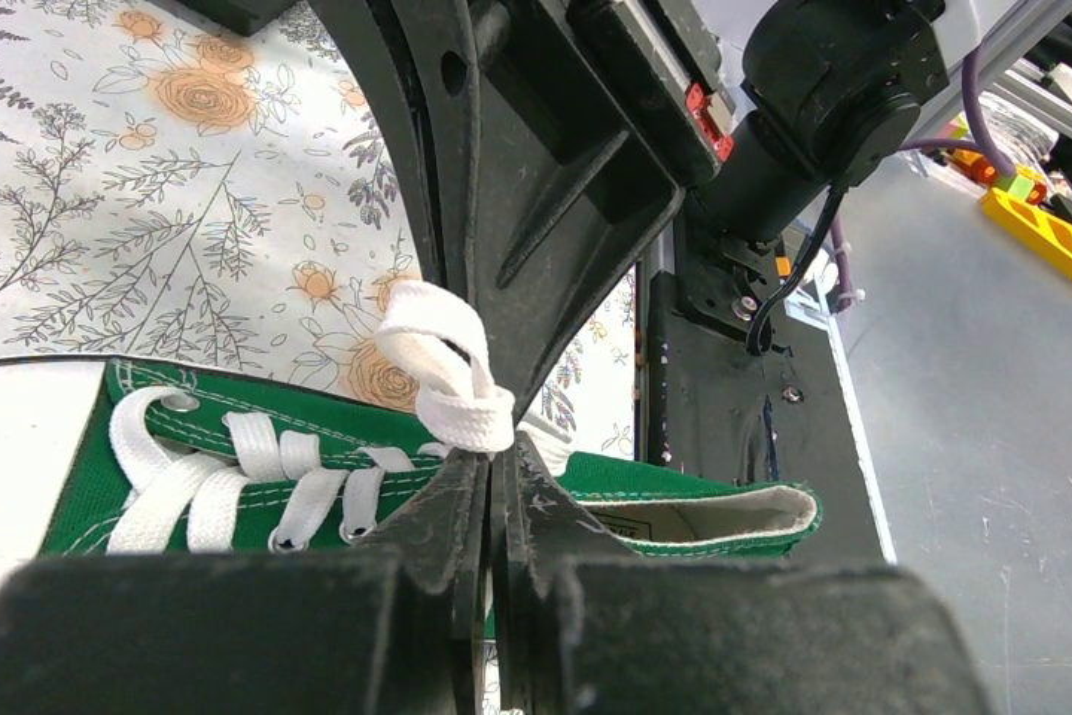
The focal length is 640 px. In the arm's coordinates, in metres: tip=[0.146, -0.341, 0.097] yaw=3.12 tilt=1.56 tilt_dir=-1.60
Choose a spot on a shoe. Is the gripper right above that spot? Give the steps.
Shoe: at (55, 455)
Spot straight below the gripper: (403, 573)
Offset right in the image ≈ -0.098 m
Offset up in the image ≈ 0.001 m
Image right, in the arm's axes = (cos(yaw), sin(yaw)) = (cos(3.12), sin(3.12)) = (-1.000, 0.022)
Image up, in the arm's axes = (-sin(yaw), cos(yaw)) = (-0.022, -1.000)
Move = offset right × image right + offset up × image up = -0.098 × (-1.000, 0.022) + 0.001 × (-0.022, -1.000) = (0.098, -0.003) m
Target = tip + move = (0.146, -0.341) + (0.098, -0.003) = (0.244, -0.344) m
Length of the move = √(0.098² + (-0.003)²) = 0.098 m
Lined up (within 0.02 m)? 0.098 ≥ 0.02, so no
